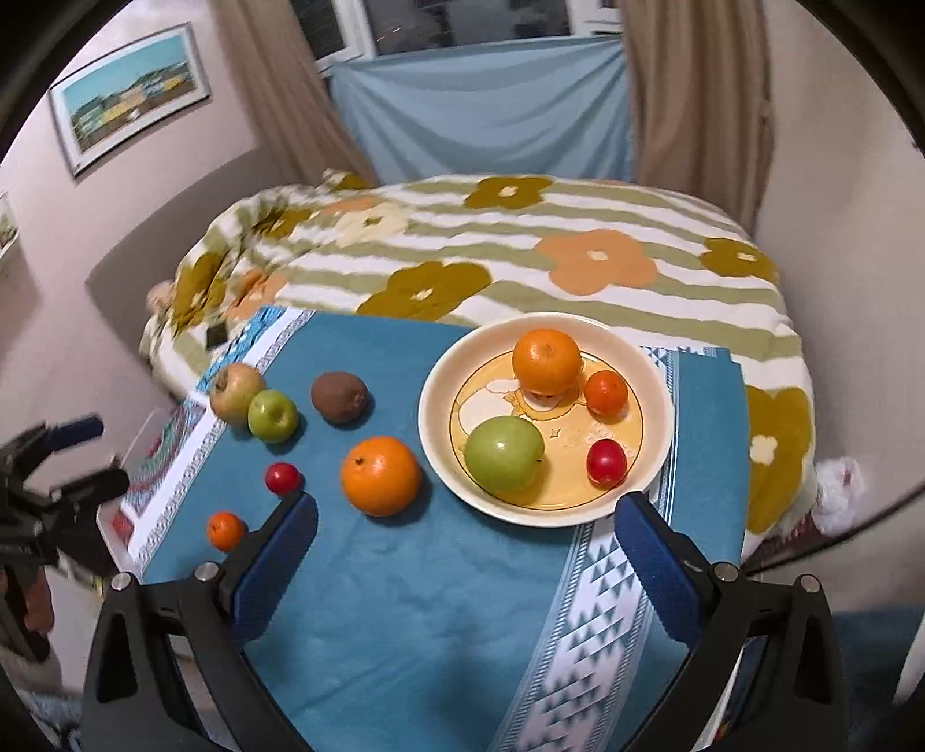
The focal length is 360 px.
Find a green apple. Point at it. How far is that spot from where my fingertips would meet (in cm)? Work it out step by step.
Where the fingertips would meet: at (466, 493), depth ≈ 12.9 cm
Green apple: at (506, 448), depth ≈ 22.4 cm
Ahead = object depth − fingertip depth = 22.4 − 12.9 = 9.5 cm
Right of the fingertips ≈ 2.6 cm
Down from the fingertips ≈ -0.3 cm
Distance = √(ahead² + right² + down²) = √(9.5² + 2.6² + (-0.3)²) = 9.9 cm
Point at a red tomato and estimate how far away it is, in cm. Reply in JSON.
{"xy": [281, 476], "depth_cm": 27.6}
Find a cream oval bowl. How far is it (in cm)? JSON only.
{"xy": [492, 341], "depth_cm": 32.9}
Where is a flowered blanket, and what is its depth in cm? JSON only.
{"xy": [657, 265], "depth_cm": 68.7}
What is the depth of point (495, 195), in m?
1.003
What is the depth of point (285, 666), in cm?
19.0
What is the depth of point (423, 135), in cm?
127.5
